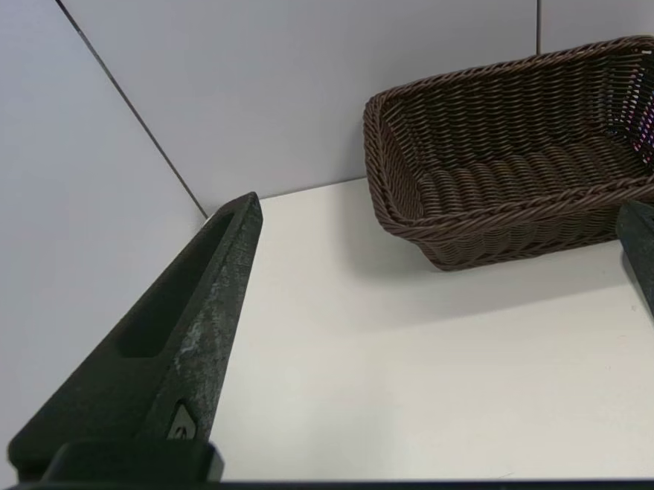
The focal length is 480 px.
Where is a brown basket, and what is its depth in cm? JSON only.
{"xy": [516, 145], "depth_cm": 51.9}
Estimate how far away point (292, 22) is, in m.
0.430
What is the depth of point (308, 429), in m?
0.370
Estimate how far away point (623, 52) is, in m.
0.463
